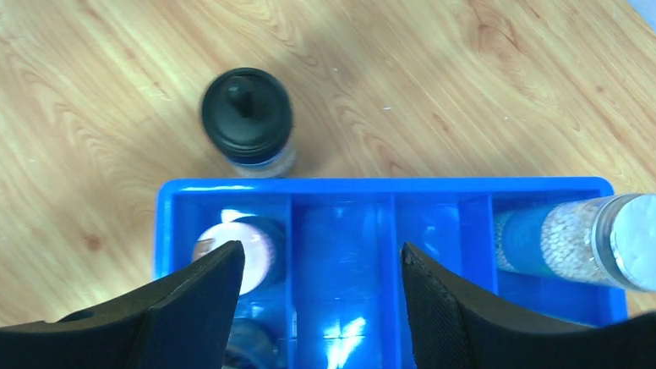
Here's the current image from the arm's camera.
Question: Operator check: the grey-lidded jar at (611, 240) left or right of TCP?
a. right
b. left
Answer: a

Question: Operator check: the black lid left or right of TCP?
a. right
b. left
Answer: b

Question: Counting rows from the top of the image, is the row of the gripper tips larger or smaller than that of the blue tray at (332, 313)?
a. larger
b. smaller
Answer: b

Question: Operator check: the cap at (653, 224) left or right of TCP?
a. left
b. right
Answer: b

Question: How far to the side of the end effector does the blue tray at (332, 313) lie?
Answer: Right by 0.005m.

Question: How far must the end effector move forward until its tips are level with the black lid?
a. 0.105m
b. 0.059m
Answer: a

